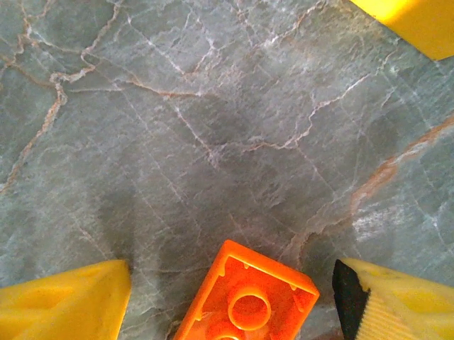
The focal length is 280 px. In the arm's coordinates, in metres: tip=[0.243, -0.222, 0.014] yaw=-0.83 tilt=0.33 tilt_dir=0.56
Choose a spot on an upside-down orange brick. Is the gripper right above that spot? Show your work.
Upside-down orange brick: pixel (245, 297)
Spot straight below the gripper: (227, 273)
Gap right in the image ≈ 0.006 m
Gap up in the image ≈ -0.005 m
Image right, in the arm's axes = (cos(yaw), sin(yaw)) = (cos(-0.83), sin(-0.83)) = (0.675, -0.738)
Image up, in the arm's axes = (-sin(yaw), cos(yaw)) = (0.738, 0.675)
Move = gap right × image right + gap up × image up = 0.006 × (0.675, -0.738) + (-0.005) × (0.738, 0.675) = (0.000, -0.008) m
New position = tip + move = (0.243, -0.222) + (0.000, -0.008) = (0.243, -0.230) m
Distance to move = √(0.000² + (-0.008)²) = 0.008 m
Lined up (within 0.02 m)? 0.008 < 0.02, so yes
